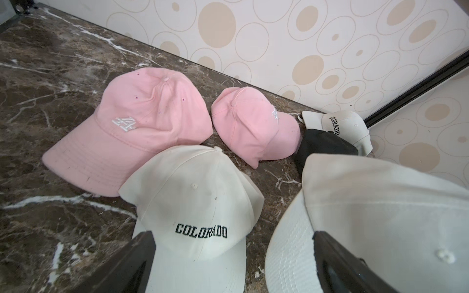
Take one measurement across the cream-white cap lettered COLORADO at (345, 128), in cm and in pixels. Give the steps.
Real size ~ 20.2 cm
Edges: (313, 112), (370, 140)
Size in pixels = sqrt((370 - 313)**2 + (140 - 112)**2) = 64 px
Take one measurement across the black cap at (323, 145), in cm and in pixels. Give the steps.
Real size ~ 13.4 cm
Edges: (294, 157), (341, 138)
Size in pixels = sqrt((341 - 294)**2 + (157 - 138)**2) = 51 px
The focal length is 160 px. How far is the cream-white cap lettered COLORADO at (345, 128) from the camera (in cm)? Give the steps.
Depth = focal length * real size / size in pixels = 160 * 20.2 / 64 = 50.5 cm
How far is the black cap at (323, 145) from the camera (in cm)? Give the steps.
Depth = focal length * real size / size in pixels = 160 * 13.4 / 51 = 42.0 cm
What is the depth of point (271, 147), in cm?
40.6
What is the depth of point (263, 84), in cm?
61.3
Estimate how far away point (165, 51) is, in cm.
49.7
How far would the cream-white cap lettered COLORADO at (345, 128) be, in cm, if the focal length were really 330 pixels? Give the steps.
Depth = focal length * real size / size in pixels = 330 * 20.2 / 64 = 104.2 cm
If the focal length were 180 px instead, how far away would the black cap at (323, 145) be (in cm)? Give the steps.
Depth = focal length * real size / size in pixels = 180 * 13.4 / 51 = 47.3 cm
